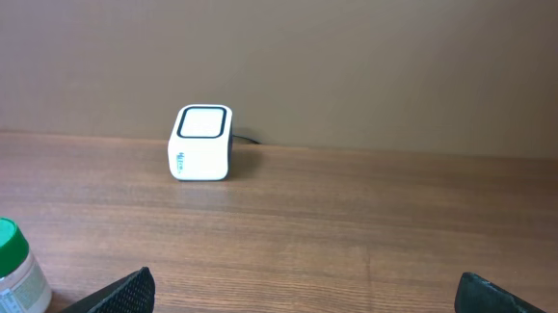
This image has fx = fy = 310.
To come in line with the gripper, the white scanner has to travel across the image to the right.
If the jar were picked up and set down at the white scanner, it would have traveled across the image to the right.
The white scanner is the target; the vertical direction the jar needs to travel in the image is up.
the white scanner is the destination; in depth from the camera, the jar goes farther
